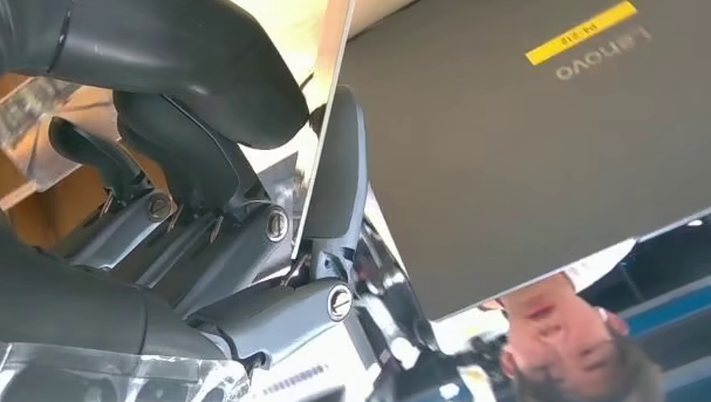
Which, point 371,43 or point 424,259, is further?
point 371,43

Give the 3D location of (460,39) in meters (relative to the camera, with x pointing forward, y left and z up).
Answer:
(0.386, -0.078, 0.121)

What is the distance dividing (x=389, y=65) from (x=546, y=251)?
188mm

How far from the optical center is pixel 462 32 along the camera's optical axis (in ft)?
1.270

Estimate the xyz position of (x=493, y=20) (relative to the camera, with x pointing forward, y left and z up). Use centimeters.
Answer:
(38.0, -10.1, 13.3)

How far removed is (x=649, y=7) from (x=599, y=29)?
31mm

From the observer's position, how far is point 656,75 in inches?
12.74

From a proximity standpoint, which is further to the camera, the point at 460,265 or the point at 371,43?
the point at 371,43

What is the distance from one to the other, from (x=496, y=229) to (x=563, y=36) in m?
0.142

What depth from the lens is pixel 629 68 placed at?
33.1 cm

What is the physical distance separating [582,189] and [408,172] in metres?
0.112

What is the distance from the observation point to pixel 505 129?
34.8 centimetres

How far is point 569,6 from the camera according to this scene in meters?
0.360

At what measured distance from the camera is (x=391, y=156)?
0.377 metres

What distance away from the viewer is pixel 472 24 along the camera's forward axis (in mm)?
386

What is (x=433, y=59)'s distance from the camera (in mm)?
390
